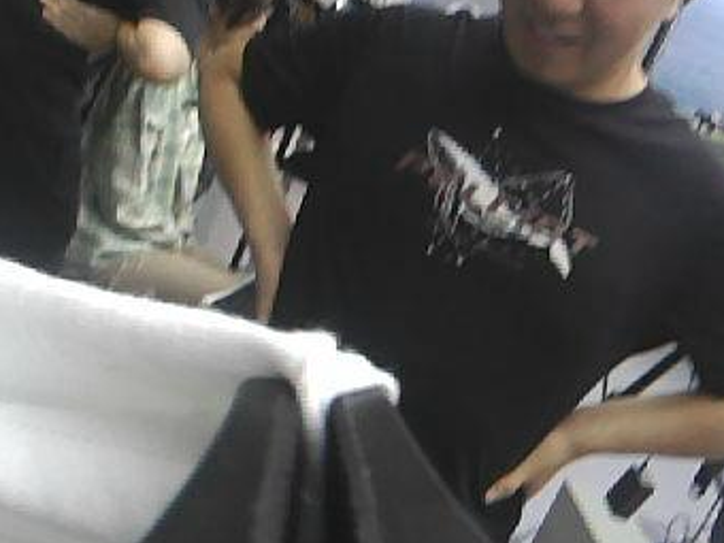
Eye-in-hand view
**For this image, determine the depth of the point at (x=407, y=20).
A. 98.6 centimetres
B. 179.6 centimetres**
A

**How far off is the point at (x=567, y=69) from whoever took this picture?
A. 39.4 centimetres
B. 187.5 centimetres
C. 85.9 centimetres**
C

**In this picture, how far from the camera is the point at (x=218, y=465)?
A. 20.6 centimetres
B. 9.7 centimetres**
B

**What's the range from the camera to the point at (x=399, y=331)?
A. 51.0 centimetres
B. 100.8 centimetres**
B

